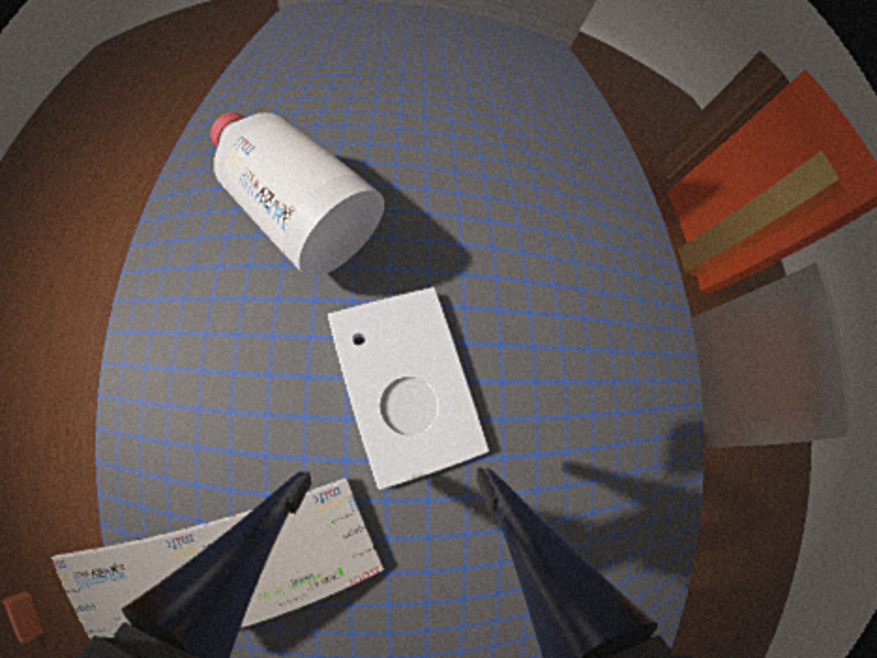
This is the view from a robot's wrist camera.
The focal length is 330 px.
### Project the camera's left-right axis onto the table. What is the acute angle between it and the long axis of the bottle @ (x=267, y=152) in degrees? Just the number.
44

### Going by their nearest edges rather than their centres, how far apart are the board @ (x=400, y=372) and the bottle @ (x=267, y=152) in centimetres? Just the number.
2.4

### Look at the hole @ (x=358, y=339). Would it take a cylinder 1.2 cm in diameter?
No.

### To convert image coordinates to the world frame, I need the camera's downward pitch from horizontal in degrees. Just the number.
69

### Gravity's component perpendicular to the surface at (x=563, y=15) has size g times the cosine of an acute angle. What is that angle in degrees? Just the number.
90

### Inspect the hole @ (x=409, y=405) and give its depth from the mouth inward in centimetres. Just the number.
0.4

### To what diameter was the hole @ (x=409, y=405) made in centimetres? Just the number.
3.3

